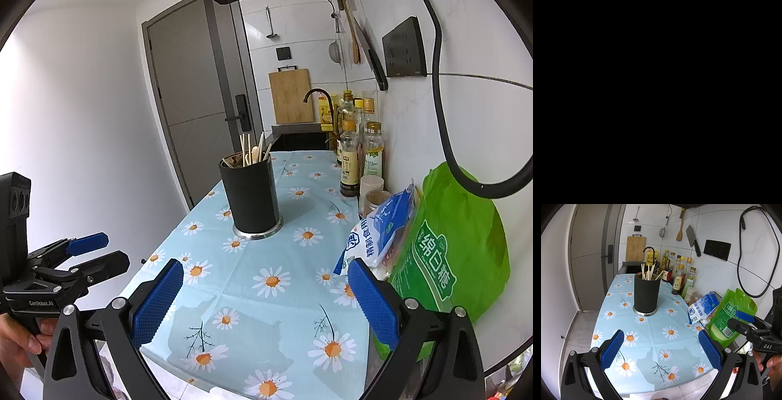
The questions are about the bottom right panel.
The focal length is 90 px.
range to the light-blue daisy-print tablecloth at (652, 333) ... 13.1 inches
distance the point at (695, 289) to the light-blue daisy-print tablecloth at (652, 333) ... 13.5 inches
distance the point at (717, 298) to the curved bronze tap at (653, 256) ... 39.2 inches
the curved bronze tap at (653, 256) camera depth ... 42.3 inches
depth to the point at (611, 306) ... 16.4 inches
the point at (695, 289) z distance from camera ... 19.8 inches
